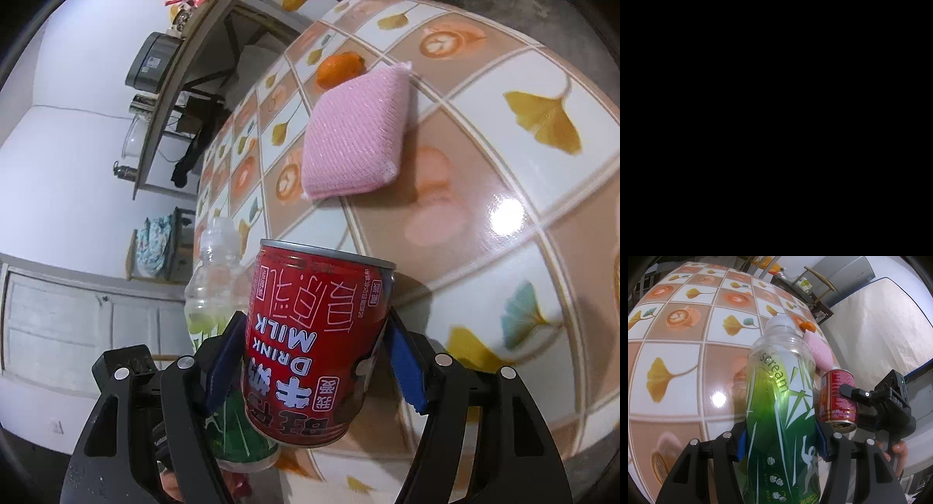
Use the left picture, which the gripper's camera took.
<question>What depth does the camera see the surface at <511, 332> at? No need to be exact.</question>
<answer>3in</answer>
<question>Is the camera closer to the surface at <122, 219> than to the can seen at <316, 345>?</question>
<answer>No</answer>
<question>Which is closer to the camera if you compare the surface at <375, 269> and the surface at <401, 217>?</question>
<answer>The surface at <375, 269></answer>
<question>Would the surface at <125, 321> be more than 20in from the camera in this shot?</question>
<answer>Yes</answer>
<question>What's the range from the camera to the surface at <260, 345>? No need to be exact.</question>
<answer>3in</answer>
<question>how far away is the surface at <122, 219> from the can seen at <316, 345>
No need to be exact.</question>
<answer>79in</answer>
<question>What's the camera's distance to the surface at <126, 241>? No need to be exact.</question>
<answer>54in</answer>
